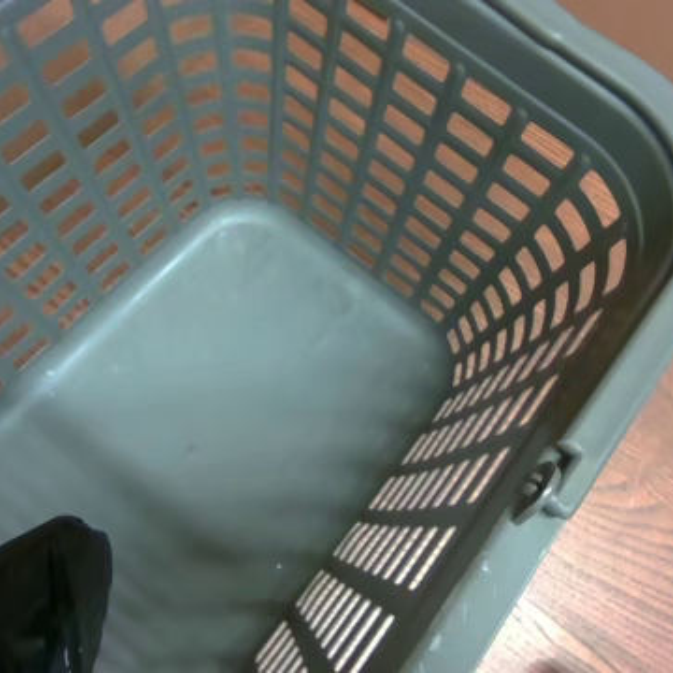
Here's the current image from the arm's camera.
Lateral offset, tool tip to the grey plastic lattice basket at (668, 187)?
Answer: Right by 0.103 metres
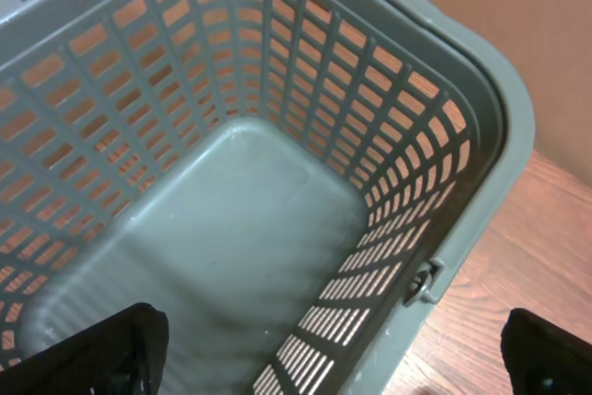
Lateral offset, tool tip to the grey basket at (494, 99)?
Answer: Right by 0.102 metres
